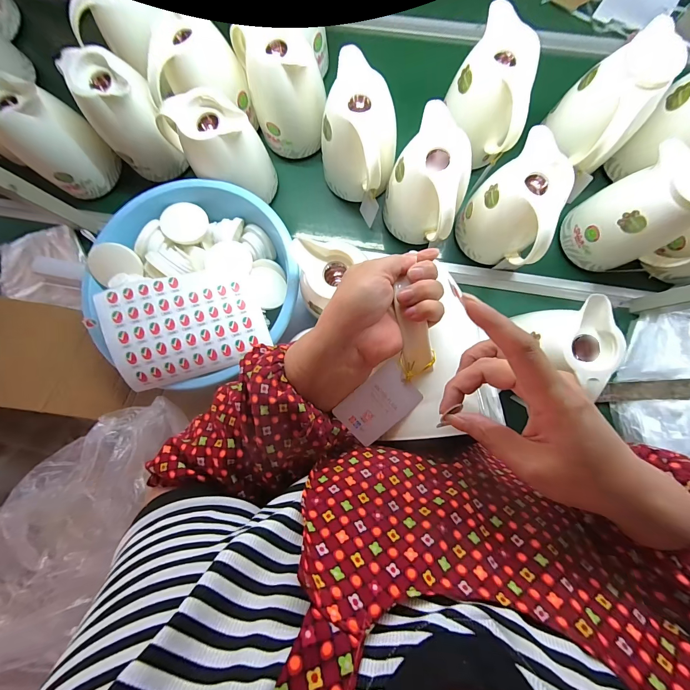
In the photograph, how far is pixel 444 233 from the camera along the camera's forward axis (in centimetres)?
53.3

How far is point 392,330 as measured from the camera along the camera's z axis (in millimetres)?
262

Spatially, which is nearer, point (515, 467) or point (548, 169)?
point (515, 467)

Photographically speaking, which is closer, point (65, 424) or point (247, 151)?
point (247, 151)

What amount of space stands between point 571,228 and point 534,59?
30.5 cm

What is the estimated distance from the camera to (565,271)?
27.26 inches

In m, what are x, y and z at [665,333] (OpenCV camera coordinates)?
(0.670, -0.025, 0.654)

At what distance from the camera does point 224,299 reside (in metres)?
0.51

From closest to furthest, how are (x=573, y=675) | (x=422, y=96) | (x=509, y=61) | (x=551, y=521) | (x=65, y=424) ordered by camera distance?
(x=573, y=675)
(x=551, y=521)
(x=509, y=61)
(x=65, y=424)
(x=422, y=96)

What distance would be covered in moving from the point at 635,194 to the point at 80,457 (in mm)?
962

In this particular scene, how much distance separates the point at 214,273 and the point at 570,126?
702 mm

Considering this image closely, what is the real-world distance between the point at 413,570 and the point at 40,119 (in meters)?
0.85

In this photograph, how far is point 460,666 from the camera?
0.16 meters

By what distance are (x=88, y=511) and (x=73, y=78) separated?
684mm

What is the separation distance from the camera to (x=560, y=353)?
0.46 meters

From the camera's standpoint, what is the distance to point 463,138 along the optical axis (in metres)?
0.49

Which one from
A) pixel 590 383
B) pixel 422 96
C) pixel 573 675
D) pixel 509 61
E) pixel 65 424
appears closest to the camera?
pixel 573 675

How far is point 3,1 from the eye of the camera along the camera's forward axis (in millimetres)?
696

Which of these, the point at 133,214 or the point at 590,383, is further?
the point at 133,214

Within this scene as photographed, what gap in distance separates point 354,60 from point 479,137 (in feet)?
0.91

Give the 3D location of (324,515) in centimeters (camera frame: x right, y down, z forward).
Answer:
(-1.5, 12.0, 22.0)

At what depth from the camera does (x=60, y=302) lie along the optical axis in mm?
655

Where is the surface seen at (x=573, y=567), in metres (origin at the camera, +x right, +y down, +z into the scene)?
(0.157, 0.153, 0.215)
